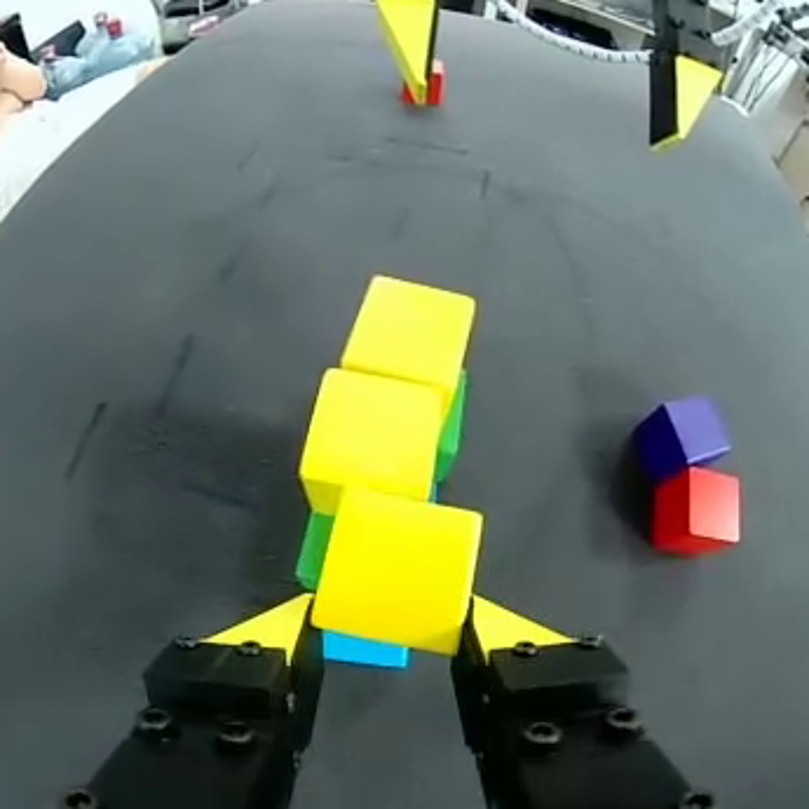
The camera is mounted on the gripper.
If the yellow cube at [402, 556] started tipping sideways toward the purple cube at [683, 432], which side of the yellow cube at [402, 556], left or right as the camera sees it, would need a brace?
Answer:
right
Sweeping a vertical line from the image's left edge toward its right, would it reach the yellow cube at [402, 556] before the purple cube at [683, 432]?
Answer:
yes
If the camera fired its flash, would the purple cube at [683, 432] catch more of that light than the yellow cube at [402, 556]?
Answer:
no
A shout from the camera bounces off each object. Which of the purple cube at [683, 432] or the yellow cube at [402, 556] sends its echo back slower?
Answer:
the purple cube
